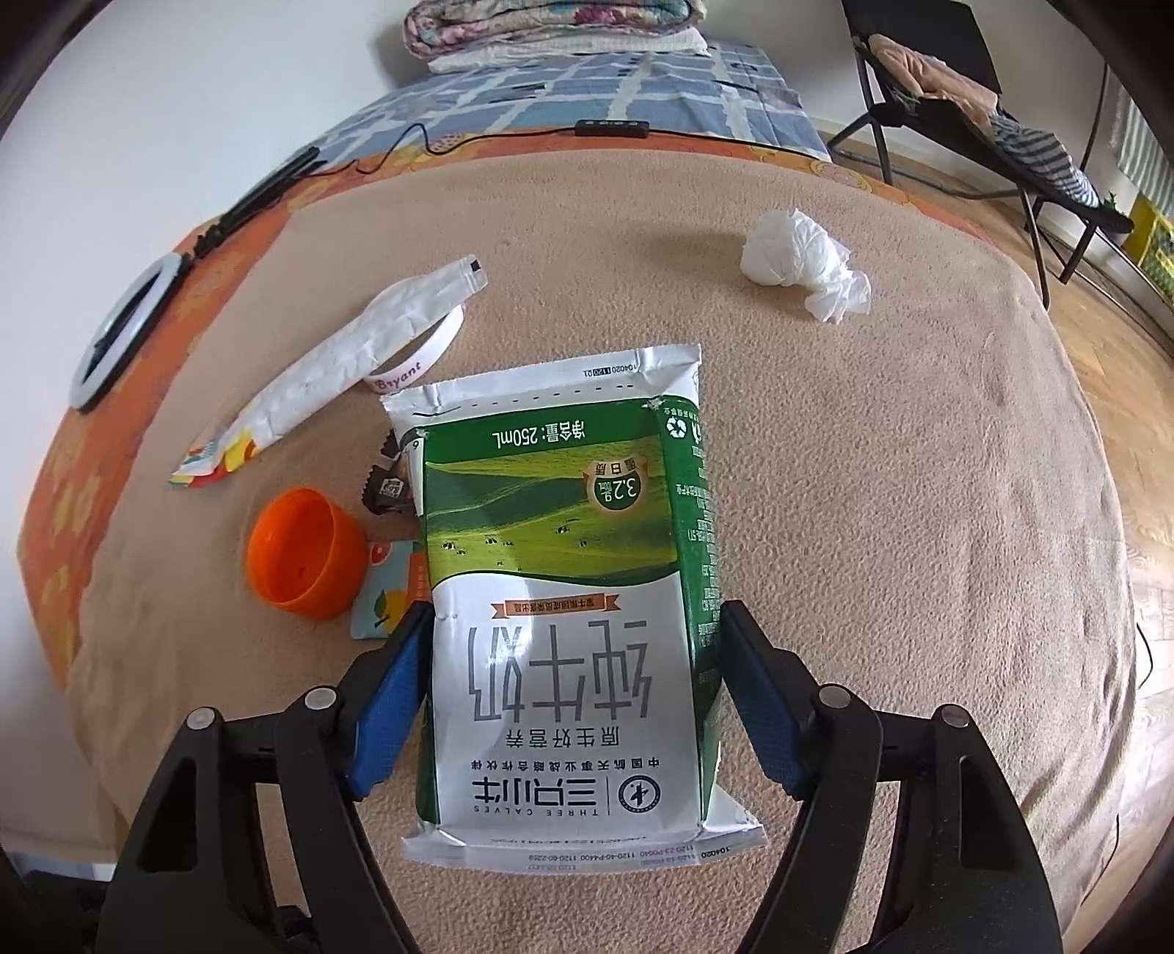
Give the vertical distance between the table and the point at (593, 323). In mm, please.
approx. 0 mm

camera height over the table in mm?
approx. 139 mm

